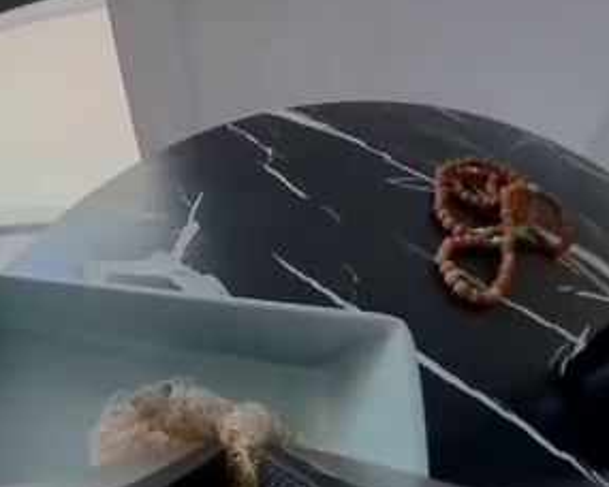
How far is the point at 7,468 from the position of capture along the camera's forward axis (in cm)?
7.8

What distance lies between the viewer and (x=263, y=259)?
181mm

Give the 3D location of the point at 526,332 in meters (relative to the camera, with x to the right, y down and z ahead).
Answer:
(0.127, 0.046, 0.167)

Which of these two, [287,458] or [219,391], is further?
[219,391]

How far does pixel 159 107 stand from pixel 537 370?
2.014 ft

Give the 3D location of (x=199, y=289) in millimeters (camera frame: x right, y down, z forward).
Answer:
(-54, 23, 160)

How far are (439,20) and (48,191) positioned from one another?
1.177 meters

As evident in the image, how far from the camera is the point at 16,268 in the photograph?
6.04 inches

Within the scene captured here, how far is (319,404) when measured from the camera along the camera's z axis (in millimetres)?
125

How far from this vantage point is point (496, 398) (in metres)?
0.137

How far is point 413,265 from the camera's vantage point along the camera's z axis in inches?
7.54

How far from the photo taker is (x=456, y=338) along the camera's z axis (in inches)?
6.26

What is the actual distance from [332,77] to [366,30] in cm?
9.8

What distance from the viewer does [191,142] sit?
271 mm

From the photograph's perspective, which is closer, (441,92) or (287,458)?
(287,458)

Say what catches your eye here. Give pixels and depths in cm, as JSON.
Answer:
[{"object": "pan floor", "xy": [45, 400], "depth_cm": 10.3}]

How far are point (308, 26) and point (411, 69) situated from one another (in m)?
0.199

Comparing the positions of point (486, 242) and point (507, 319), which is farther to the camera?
point (486, 242)
